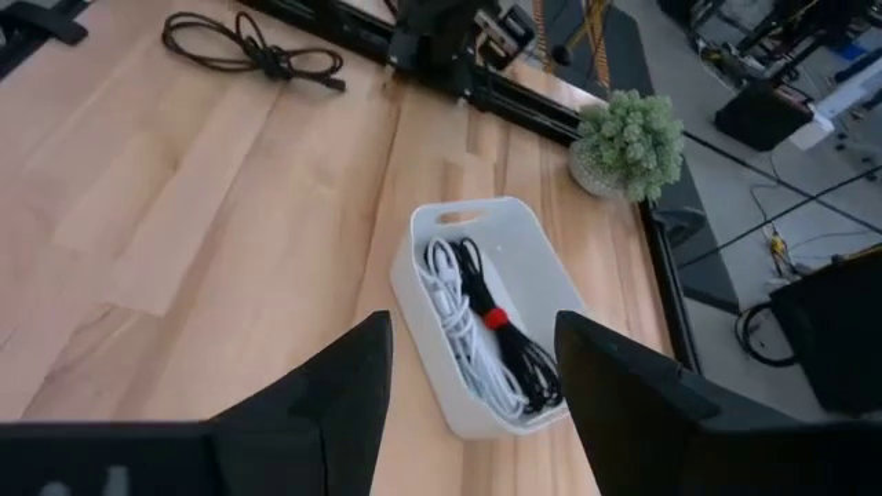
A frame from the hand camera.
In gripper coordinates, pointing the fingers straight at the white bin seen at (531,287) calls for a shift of 82 millimeters right and 135 millimeters down.
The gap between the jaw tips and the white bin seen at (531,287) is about 347 millimeters.
